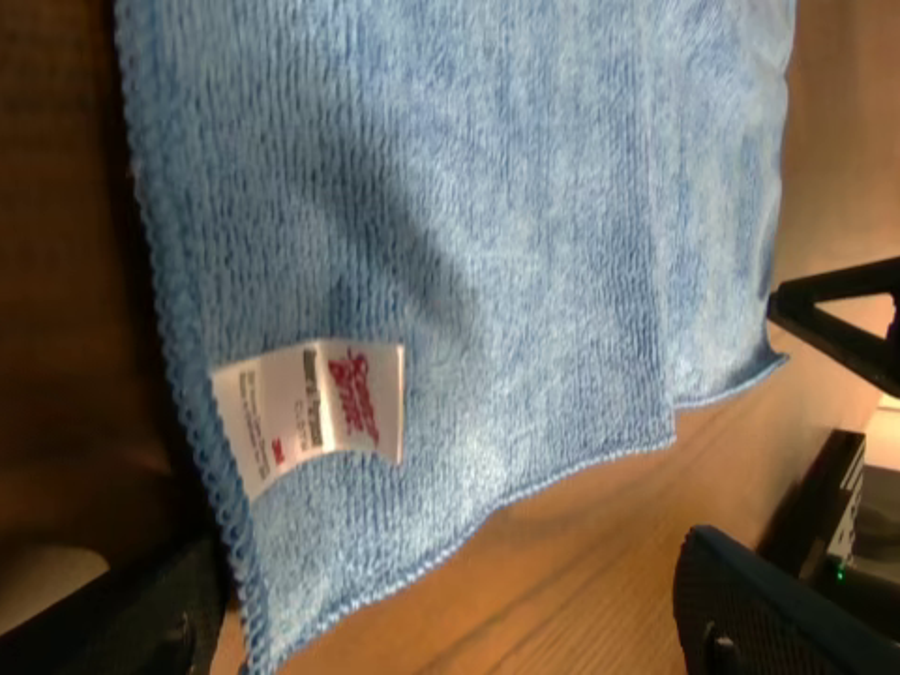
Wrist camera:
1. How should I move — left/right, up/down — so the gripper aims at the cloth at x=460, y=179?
4 millimeters to the right; 46 millimeters up
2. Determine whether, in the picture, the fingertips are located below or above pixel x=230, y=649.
above
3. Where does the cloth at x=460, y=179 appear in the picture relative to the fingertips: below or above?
above
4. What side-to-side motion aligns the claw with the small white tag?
22 millimeters to the left
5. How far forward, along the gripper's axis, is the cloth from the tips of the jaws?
59 millimeters
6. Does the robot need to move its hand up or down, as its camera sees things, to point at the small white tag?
up
